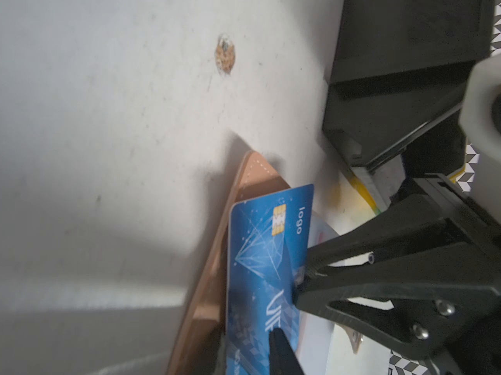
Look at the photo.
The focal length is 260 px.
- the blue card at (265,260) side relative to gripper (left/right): right
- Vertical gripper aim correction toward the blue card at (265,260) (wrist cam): up
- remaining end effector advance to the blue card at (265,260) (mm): 20
